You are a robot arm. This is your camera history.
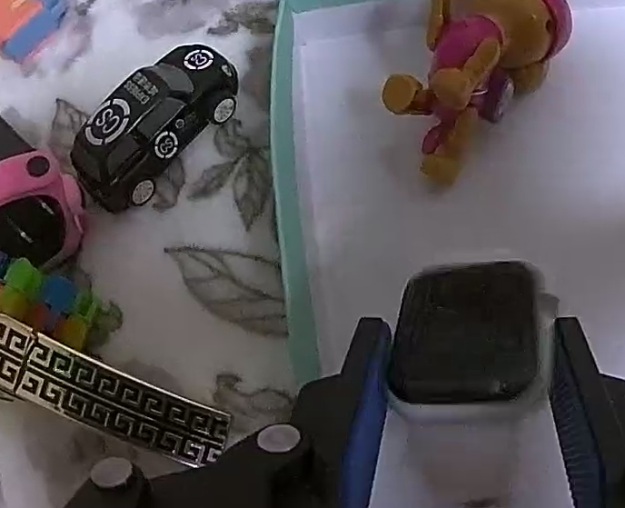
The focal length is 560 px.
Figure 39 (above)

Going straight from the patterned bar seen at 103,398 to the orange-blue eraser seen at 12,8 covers 0.20 metres.
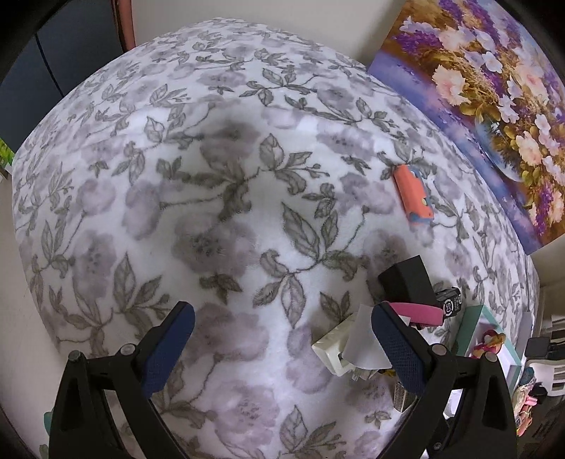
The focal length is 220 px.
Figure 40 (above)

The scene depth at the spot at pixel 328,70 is 0.29 metres.
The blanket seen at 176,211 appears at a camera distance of 0.18 metres.
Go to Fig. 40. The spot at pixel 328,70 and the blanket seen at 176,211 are 0.35 metres apart.
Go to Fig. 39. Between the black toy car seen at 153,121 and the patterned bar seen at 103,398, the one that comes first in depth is the patterned bar.
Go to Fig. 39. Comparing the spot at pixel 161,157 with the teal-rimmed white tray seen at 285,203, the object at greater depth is the spot at pixel 161,157.
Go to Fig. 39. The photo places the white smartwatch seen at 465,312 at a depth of 0.11 metres.
